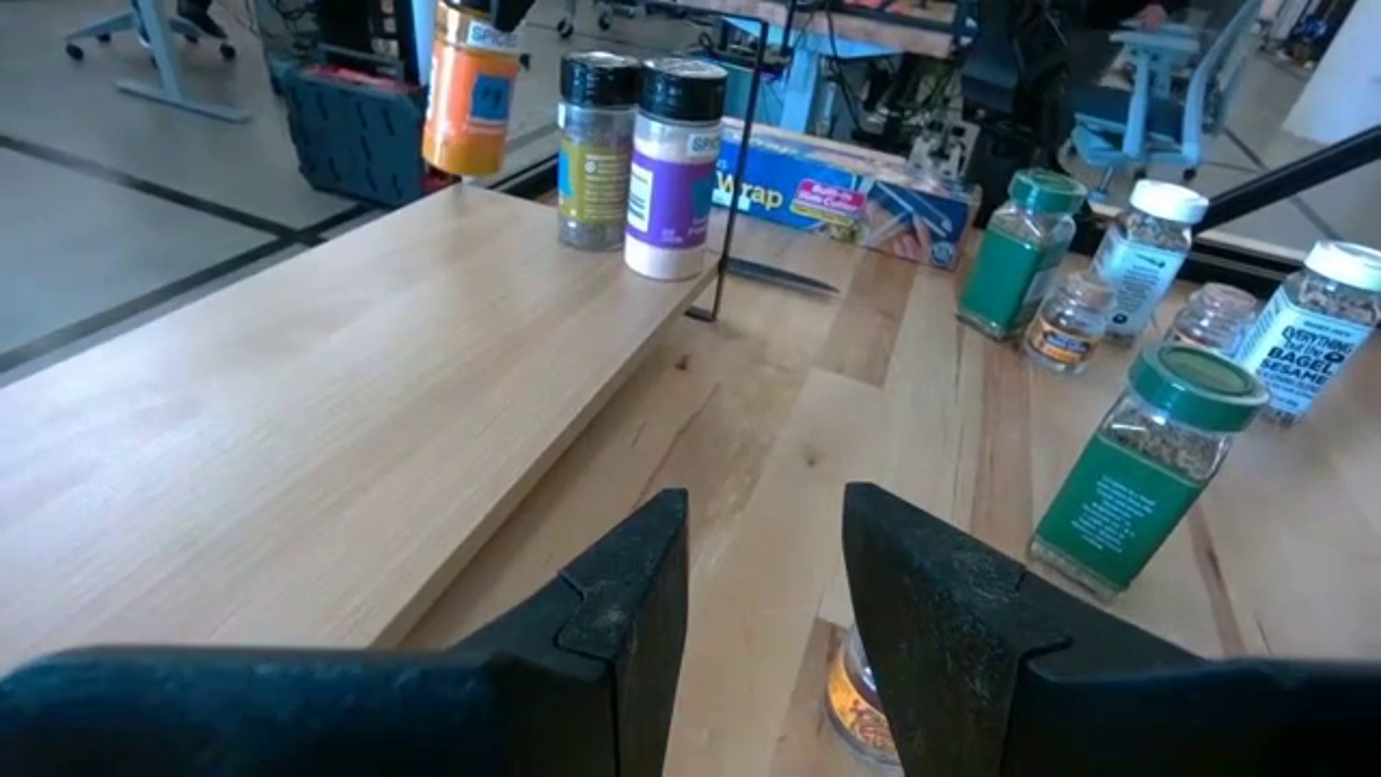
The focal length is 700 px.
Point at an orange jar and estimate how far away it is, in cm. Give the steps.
Location: (471, 50)
Endpoints: (433, 83), (512, 92)
Size in the image = √((512 - 433)² + (92 - 83)²) = 80 px
Physical size ≈ 4.3 cm
Depth = focal length × physical size / size in the image = 700 × 4.3 / 80 = 37.6 cm
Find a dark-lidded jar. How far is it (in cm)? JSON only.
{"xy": [1192, 400], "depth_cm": 25.1}
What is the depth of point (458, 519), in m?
0.238
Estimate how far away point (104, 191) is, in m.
2.199
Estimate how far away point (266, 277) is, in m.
0.351
